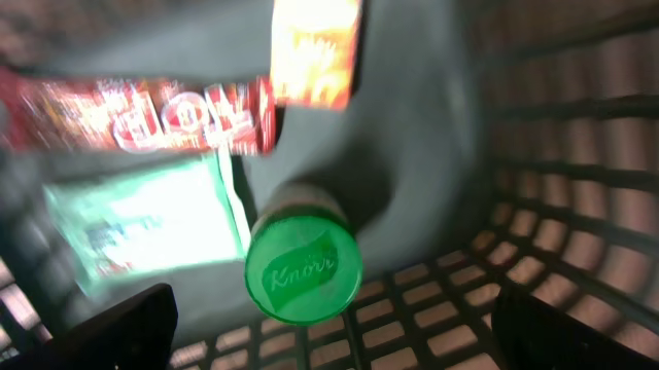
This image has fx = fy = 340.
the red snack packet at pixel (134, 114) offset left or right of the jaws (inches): left by 5.3
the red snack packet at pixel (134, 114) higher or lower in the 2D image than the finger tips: higher
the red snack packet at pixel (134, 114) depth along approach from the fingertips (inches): 6.0
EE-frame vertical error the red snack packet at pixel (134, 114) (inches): up by 0.6
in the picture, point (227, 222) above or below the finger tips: above
